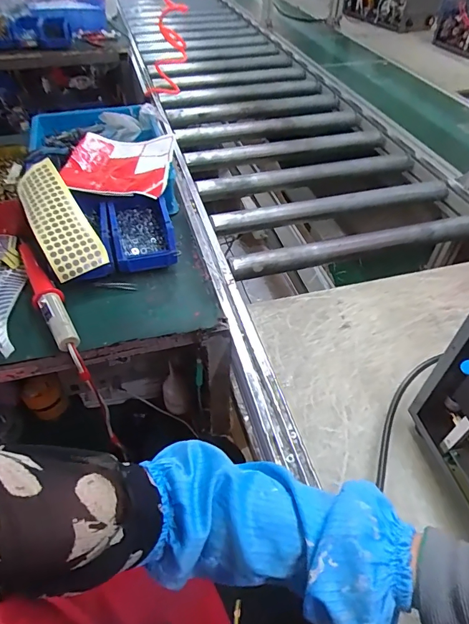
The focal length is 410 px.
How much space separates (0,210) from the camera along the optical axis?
74.2cm

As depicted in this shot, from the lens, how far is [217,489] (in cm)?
32.2

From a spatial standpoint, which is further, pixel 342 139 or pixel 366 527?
pixel 342 139

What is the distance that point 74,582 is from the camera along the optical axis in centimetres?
27.6

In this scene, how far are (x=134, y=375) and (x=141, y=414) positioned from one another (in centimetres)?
10.4

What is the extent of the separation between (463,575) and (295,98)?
1543mm

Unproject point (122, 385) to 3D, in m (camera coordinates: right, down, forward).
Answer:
(-0.281, 0.185, 1.025)

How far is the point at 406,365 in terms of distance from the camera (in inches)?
24.34

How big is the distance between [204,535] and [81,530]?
8.9 centimetres

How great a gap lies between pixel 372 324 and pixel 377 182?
2.100ft

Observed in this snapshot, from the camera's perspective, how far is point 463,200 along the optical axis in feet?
3.494

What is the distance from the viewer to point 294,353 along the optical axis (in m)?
0.630

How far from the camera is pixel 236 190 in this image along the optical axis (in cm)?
106.1

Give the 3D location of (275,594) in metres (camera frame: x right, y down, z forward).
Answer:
(0.102, 0.695, 1.004)

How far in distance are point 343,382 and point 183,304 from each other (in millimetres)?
282

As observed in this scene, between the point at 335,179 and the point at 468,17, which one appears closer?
the point at 335,179

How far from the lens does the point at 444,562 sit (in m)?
0.277

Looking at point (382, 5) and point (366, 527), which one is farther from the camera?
point (382, 5)

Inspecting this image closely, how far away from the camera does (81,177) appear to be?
775 mm

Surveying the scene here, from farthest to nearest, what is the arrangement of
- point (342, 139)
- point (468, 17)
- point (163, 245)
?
1. point (468, 17)
2. point (342, 139)
3. point (163, 245)

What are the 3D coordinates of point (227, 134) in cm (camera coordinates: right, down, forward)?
(-2.0, -55.2, 127.1)

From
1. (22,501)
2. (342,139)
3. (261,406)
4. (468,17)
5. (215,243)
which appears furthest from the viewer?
(468,17)

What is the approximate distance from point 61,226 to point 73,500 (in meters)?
0.518
